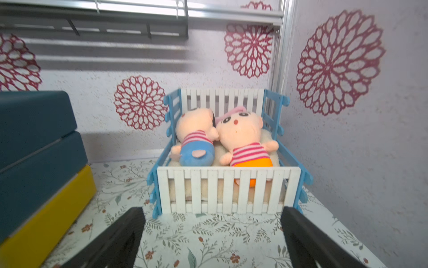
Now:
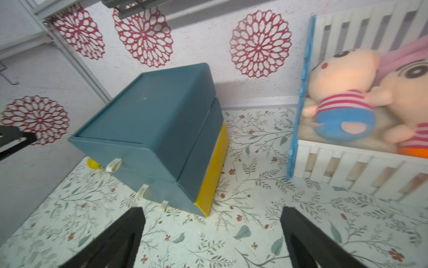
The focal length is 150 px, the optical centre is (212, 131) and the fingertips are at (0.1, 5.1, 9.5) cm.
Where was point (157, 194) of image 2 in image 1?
out of view
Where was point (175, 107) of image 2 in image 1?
out of view
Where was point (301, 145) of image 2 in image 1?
[159, 171]
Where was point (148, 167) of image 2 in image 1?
out of view
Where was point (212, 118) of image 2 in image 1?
[63, 150]
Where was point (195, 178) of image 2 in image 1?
out of view
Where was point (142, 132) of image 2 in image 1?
out of view
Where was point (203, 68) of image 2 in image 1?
[59, 92]
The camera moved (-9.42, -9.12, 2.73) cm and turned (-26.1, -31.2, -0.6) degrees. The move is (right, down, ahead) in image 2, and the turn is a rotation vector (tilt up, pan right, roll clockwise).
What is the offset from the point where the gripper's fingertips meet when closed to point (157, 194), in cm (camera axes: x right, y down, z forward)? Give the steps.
In image 1: out of view, so can't triangulate
Depth ≈ 31.1 cm
Right of the camera ≈ -11.3 cm
Down from the camera ≈ 12.2 cm
From the fingertips = (right, down, depth) - fingertips = (-11.3, 12.2, 31.1) - (0.1, 5.1, 9.5) = (-11.4, 7.1, 21.6) cm
Is that point where the fingertips would close? no
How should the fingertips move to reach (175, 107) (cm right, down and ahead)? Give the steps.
In image 1: out of view, so can't triangulate
Depth ≈ 22.6 cm
Right of the camera ≈ -5.6 cm
Down from the camera ≈ -3.3 cm
From the fingertips = (right, down, depth) - fingertips = (-5.6, -3.3, 22.6) - (0.1, 5.1, 9.5) = (-5.7, -8.4, 13.1) cm
Is that point where the fingertips would close? no
